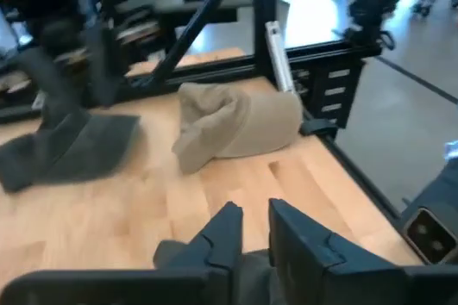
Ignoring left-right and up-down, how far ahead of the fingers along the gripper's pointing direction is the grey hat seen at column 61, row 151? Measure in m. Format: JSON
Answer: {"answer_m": 0.263}
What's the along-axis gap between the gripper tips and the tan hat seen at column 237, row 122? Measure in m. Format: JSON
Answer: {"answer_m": 0.287}
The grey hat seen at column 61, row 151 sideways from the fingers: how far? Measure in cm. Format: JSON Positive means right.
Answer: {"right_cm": -23.7}
